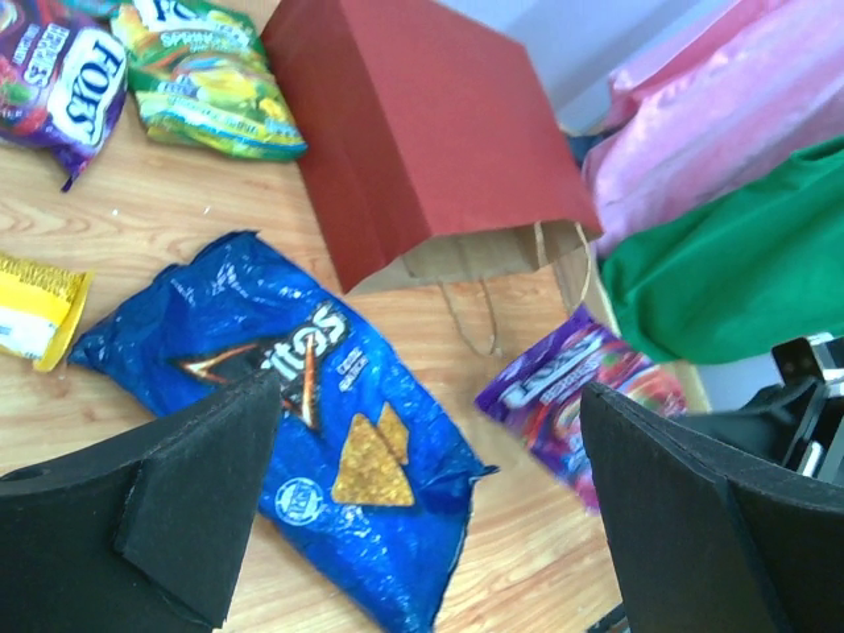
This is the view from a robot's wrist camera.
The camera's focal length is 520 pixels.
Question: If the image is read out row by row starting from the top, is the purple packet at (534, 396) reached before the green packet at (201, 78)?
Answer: no

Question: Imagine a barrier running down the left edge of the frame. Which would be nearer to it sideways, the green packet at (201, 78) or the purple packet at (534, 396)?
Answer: the green packet

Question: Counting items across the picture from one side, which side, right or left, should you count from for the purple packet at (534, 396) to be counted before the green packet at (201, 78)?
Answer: right

